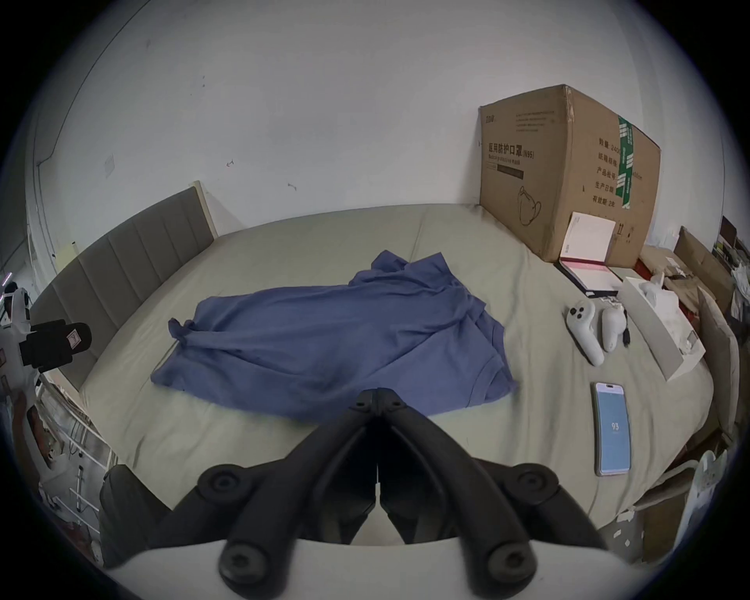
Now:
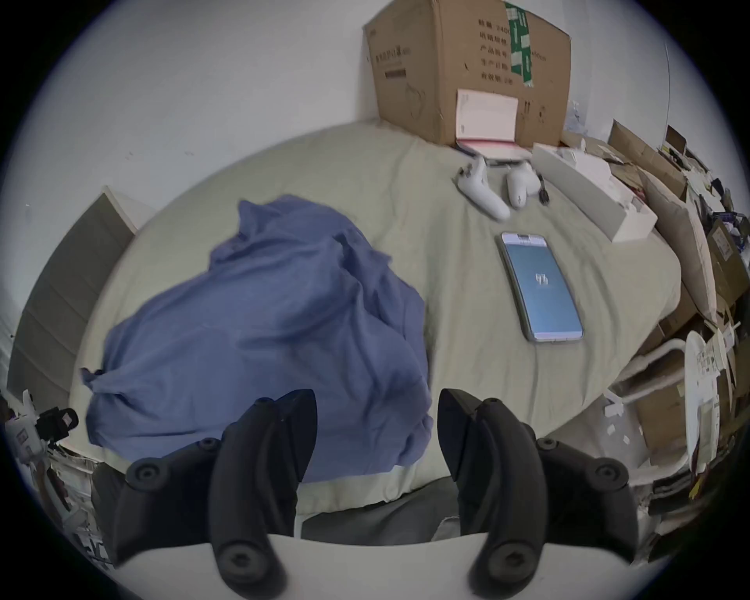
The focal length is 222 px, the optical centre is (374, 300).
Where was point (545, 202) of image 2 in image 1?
[627, 343]
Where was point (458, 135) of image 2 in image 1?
[562, 254]
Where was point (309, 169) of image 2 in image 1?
hidden
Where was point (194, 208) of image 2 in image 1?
[296, 250]
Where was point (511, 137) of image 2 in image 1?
[602, 258]
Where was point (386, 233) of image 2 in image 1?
[517, 369]
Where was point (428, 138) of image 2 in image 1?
[533, 249]
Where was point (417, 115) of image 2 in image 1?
[527, 222]
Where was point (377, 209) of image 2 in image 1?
[507, 339]
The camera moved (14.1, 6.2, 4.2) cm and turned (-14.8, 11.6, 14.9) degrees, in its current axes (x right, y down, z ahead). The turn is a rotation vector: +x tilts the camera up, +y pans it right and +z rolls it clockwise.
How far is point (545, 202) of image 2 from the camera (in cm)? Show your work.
In image 1: (627, 343)
Lens distortion: too large to triangulate
Depth ≈ 29.2 cm
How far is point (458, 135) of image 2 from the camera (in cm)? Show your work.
In image 1: (562, 254)
Lens distortion: too large to triangulate
Depth ≈ 45.8 cm
